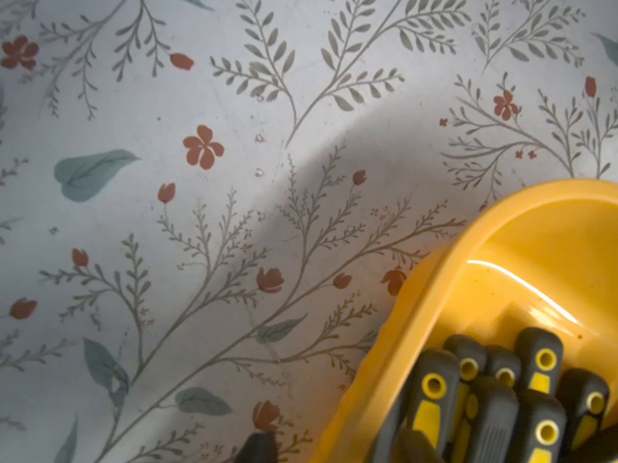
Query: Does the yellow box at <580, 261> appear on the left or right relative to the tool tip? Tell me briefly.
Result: Right.
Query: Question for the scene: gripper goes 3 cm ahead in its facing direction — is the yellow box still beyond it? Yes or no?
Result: yes
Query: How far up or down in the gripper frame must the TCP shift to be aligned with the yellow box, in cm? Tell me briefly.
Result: About 2.9 cm up.
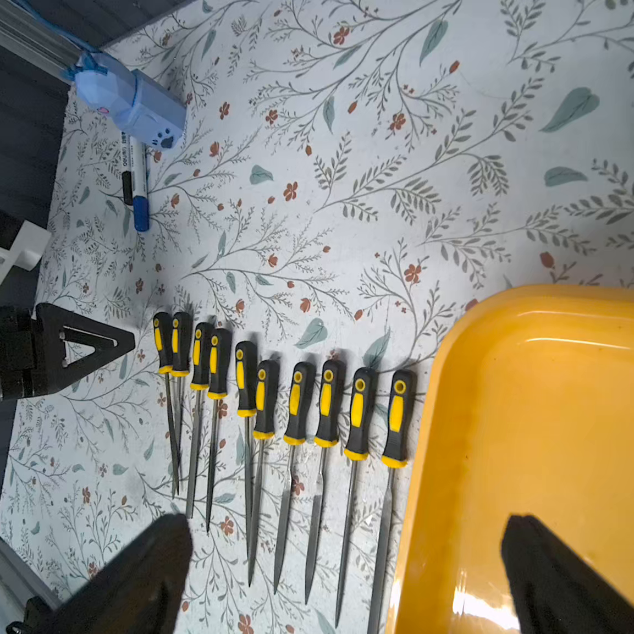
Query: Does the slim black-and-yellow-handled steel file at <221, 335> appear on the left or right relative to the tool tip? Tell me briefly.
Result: Left.
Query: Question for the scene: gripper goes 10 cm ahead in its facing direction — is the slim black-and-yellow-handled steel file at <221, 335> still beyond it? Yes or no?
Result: yes
